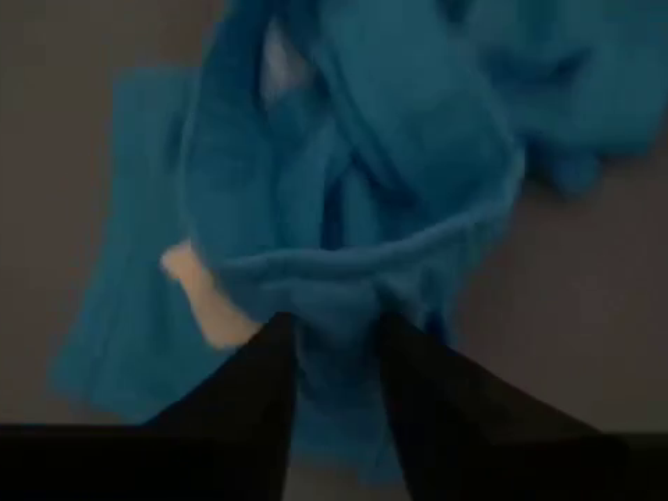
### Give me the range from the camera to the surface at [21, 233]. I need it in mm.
~211 mm

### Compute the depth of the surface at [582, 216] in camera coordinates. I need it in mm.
~183 mm

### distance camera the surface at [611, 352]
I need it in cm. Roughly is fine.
~17 cm

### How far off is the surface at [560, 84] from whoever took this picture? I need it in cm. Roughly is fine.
~17 cm

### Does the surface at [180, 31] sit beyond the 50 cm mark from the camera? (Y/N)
N

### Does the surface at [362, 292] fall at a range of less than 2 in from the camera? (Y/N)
N

